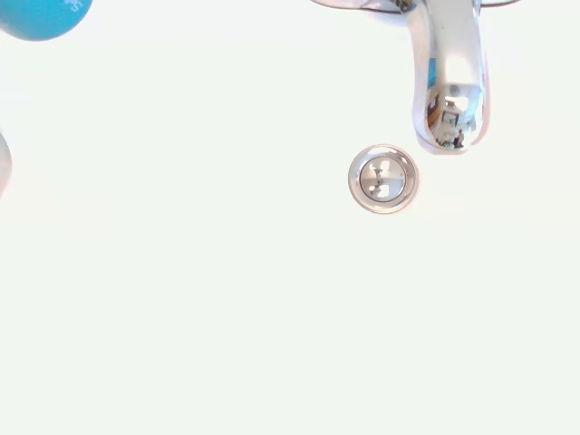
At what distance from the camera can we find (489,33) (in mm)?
448

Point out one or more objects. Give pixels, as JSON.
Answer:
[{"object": "spout", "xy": [448, 82]}, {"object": "drain", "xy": [384, 178]}]

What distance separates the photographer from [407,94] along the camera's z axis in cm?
44.7
